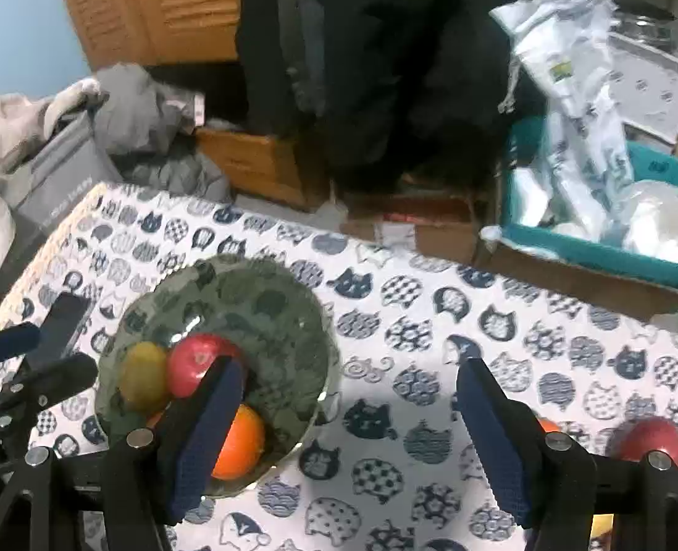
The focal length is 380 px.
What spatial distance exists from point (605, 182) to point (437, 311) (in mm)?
331

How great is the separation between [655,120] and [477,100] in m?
0.38

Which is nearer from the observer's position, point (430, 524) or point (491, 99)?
point (430, 524)

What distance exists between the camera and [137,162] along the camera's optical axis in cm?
80.5

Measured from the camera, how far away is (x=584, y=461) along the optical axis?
0.06 metres

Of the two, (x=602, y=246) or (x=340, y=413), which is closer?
(x=340, y=413)

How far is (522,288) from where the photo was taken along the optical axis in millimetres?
346

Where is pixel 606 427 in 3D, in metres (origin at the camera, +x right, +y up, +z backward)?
(0.249, -0.144, -0.272)

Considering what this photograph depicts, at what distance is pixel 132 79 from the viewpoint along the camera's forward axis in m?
0.71

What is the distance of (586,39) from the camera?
1.245ft

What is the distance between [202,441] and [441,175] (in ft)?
2.72

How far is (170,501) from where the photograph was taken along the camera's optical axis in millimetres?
62

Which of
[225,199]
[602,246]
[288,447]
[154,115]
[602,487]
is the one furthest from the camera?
[225,199]

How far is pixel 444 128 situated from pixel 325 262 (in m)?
0.34

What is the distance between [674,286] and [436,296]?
38.7 cm

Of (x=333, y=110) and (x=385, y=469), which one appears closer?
(x=385, y=469)

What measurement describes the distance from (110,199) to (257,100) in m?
0.31

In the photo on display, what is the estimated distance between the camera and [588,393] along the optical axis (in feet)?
0.96

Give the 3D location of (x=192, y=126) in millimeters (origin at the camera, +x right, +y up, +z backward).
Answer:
(-393, 397, -915)

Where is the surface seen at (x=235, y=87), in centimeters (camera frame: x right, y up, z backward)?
(-29.2, 52.4, -95.0)

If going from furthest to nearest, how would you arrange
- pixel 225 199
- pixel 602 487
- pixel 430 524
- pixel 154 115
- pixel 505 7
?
pixel 225 199, pixel 154 115, pixel 505 7, pixel 430 524, pixel 602 487

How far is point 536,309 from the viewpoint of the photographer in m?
0.34

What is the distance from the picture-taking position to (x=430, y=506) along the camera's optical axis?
257mm
